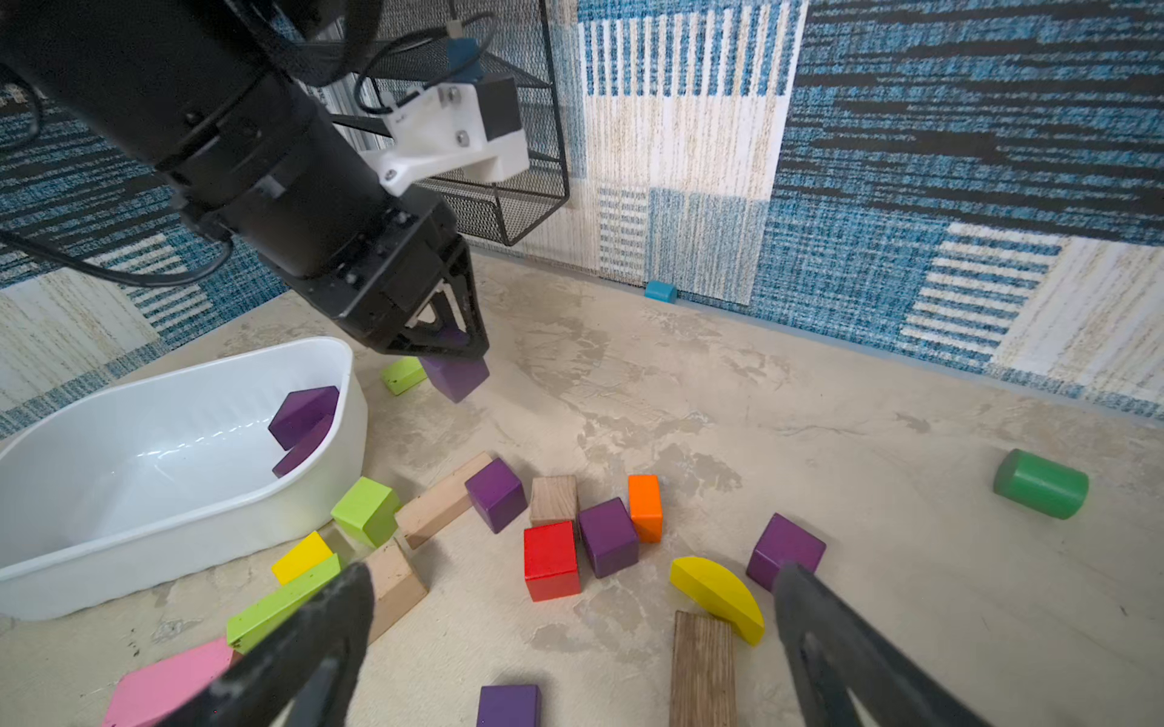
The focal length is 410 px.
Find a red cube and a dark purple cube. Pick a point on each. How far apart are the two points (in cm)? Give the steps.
Red cube: at (551, 556), depth ≈ 24.1 cm
Dark purple cube: at (608, 528), depth ≈ 25.0 cm
Gap in the image plane ≈ 3.6 cm
Depth gap = 25.0 - 24.1 = 0.9 cm
Straight-line distance = sqrt(gap in the image plane^2 + depth gap^2) = sqrt(3.6^2 + 0.9^2) = 3.7 cm
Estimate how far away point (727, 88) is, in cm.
37.4
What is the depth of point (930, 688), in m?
0.062
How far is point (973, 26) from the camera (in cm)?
27.7
